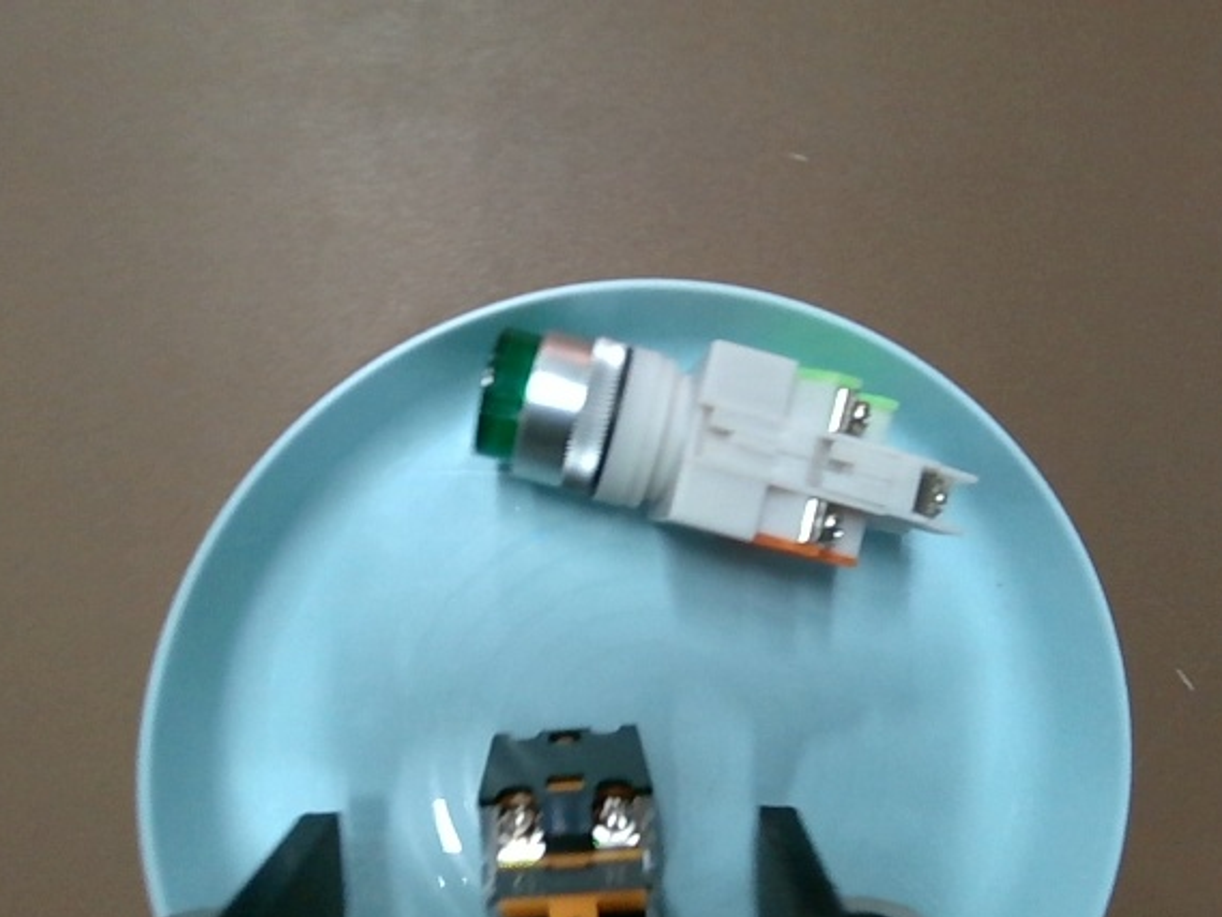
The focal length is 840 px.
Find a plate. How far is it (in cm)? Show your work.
Location: (391, 602)
Edge pixels: (157, 655), (1117, 655)
Size in the image = 1117 − 157 = 960 px
Real size ≈ 17.8 cm
Distance from the camera = focal length × real size / size in the image = 840 × 17.8 / 960 = 15.6 cm
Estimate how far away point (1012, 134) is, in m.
0.171
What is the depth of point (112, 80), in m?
0.158
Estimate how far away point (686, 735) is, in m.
0.169
